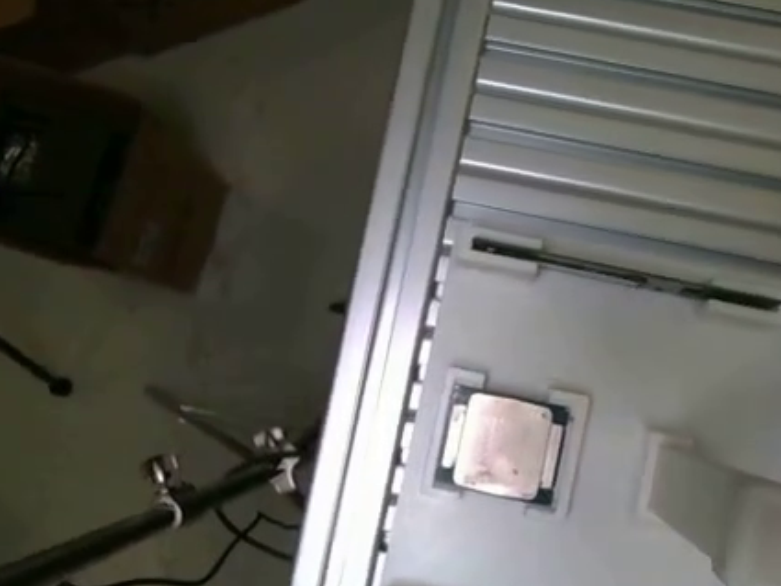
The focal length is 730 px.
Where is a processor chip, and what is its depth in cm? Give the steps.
Position in the image: (504, 441)
Opposite edges: (446, 434), (558, 457)
Apparent size = sqrt((558 - 446)^2 + (457 - 434)^2) = 114 px
Real size: about 5.0 cm
Distance from the camera = focal length * real size / apparent size = 730 * 5.0 / 114 = 32.0 cm
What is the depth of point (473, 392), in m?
0.32
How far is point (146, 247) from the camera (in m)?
1.01
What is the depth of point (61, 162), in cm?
98.5
